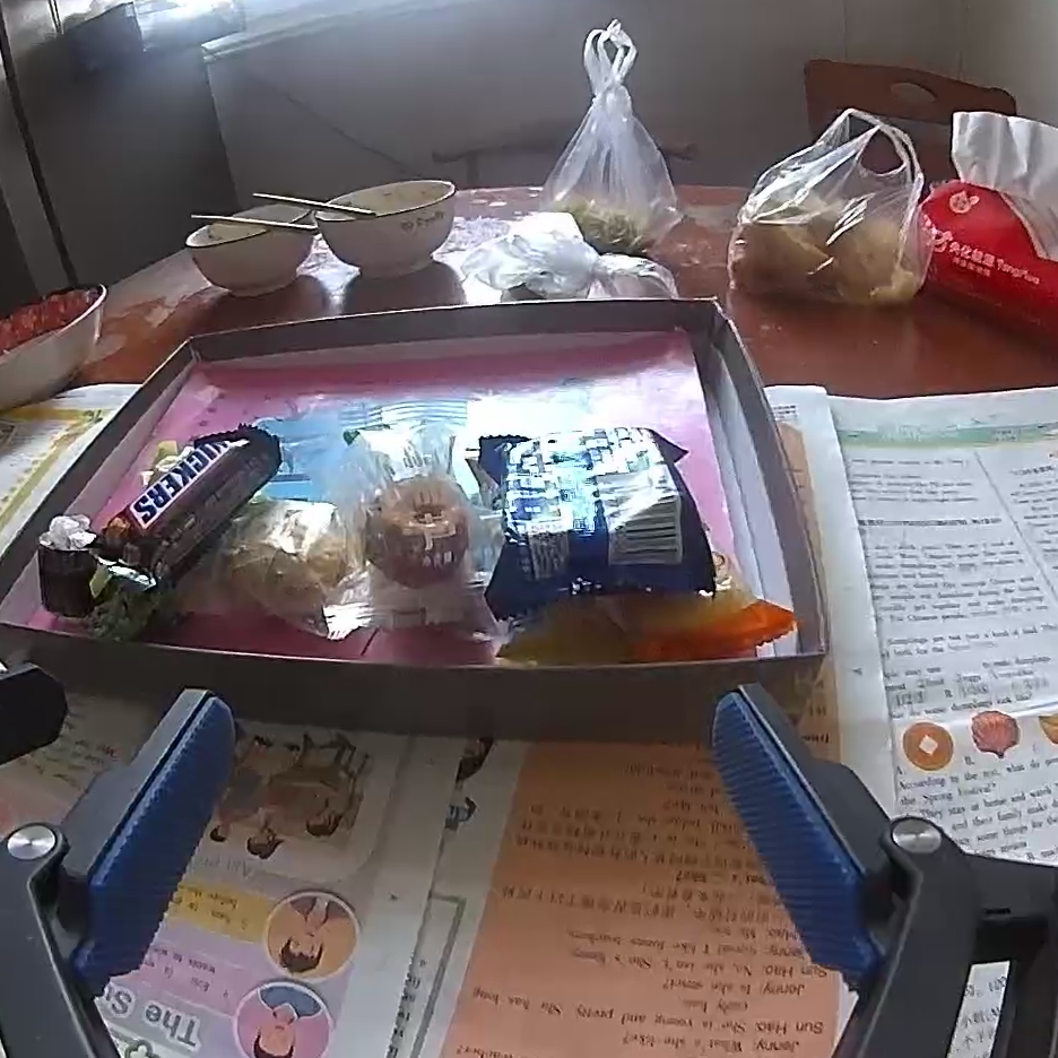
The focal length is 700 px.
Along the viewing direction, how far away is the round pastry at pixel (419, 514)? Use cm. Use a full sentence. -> The round pastry at pixel (419, 514) has a depth from the camera of 19.3cm.
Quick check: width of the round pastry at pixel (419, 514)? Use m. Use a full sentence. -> From the image, the width of the round pastry at pixel (419, 514) is estimated at 0.030m.
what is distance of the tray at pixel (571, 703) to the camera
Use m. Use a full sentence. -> The camera sees the tray at pixel (571, 703) at a depth of 0.185m.
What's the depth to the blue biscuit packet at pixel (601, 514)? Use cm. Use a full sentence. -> In this image, the depth of the blue biscuit packet at pixel (601, 514) is roughly 18.7cm.
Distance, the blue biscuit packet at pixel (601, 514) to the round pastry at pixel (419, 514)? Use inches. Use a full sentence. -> Taking depth into account, the blue biscuit packet at pixel (601, 514) and the round pastry at pixel (419, 514) are 2.0in apart.
